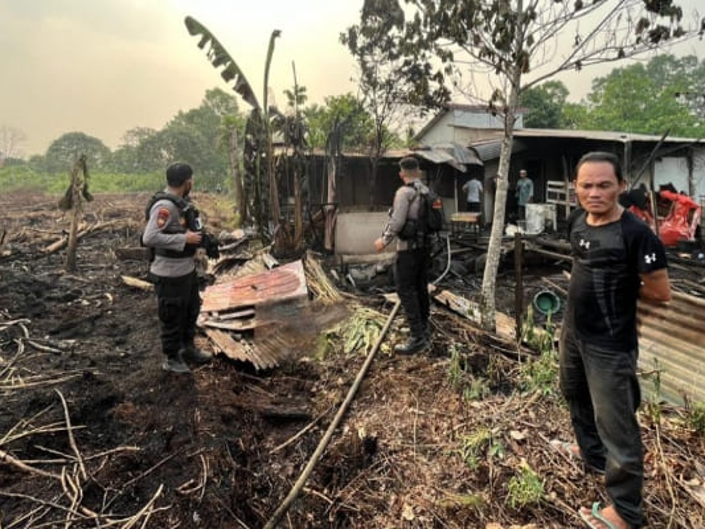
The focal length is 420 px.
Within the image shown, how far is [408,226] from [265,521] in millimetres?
2781

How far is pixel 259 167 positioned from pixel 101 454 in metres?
7.63

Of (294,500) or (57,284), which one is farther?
(57,284)

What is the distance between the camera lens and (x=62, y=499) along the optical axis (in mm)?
2450

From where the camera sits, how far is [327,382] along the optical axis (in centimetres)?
395

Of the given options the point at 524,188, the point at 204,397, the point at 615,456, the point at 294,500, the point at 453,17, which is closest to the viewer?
the point at 615,456

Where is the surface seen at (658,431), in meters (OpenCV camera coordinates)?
(1.90, 1.04, 2.58)

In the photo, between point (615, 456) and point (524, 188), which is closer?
point (615, 456)

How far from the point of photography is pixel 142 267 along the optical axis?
883cm

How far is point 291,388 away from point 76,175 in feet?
21.7

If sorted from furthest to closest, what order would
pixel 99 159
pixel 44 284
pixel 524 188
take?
pixel 99 159
pixel 524 188
pixel 44 284

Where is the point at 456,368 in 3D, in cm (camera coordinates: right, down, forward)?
(90, 90, 360)

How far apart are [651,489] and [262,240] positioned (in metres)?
8.68

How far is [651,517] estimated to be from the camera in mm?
2144

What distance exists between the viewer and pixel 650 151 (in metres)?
13.9

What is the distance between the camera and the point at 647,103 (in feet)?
101

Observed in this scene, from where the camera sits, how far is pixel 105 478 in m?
2.61

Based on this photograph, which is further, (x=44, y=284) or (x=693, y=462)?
(x=44, y=284)

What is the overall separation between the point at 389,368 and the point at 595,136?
12364mm

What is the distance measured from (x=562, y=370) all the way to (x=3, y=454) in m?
3.60

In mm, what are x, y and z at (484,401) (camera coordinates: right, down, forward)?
(1042, 1077, 3281)

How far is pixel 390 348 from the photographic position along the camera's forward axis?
438 cm

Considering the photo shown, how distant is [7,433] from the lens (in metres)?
3.07
